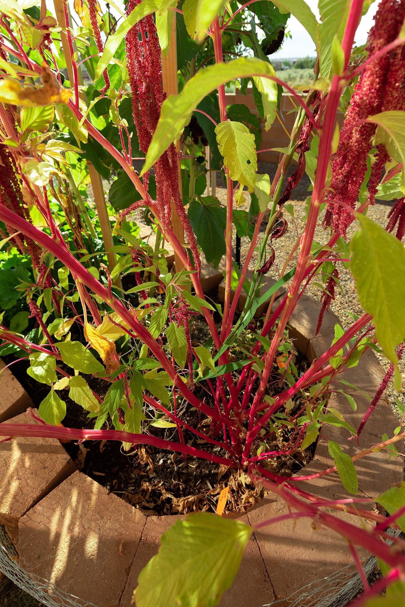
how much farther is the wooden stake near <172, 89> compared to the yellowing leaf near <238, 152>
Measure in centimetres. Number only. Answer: 23.5
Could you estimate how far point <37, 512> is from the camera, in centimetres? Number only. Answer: 91.1
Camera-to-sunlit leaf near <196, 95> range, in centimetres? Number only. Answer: 41.9
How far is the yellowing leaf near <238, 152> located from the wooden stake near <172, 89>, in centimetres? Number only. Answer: 34.1
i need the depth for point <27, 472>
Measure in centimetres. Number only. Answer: 98.1
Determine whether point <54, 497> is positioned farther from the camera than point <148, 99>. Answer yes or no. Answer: yes
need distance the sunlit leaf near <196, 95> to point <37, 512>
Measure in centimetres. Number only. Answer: 88.6
